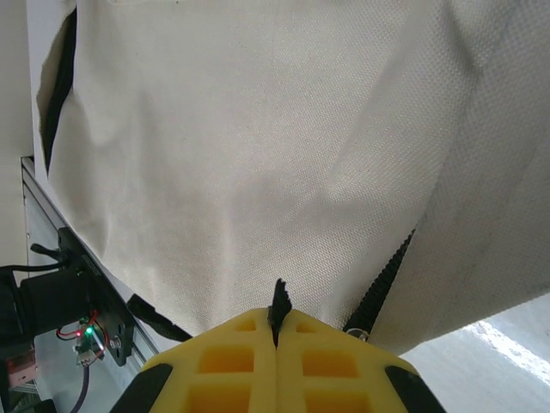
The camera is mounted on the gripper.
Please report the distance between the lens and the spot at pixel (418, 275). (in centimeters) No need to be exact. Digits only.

12

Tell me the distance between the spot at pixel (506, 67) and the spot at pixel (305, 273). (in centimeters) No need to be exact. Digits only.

11

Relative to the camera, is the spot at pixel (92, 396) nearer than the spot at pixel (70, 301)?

no

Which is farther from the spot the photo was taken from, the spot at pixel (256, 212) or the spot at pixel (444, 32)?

spot at pixel (256, 212)

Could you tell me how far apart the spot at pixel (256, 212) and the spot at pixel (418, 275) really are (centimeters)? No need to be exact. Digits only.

9

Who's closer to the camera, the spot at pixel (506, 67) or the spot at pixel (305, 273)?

spot at pixel (506, 67)

